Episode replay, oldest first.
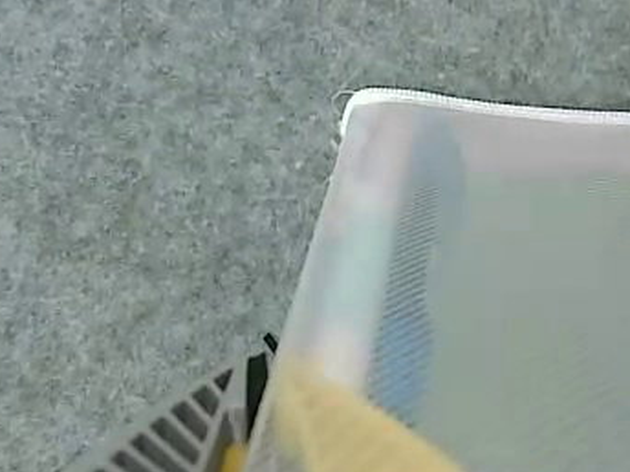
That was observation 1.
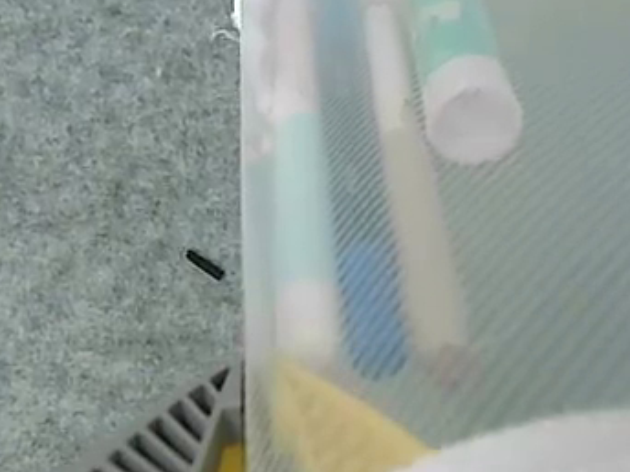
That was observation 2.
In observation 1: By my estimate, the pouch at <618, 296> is 25.4 cm from the camera.
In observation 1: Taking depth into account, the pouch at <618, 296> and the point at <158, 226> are 14.1 cm apart.
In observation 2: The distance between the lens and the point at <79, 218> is 24.3 cm.
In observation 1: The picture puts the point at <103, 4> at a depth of 24.3 cm.
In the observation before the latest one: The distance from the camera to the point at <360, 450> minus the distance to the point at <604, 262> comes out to -15.0 cm.
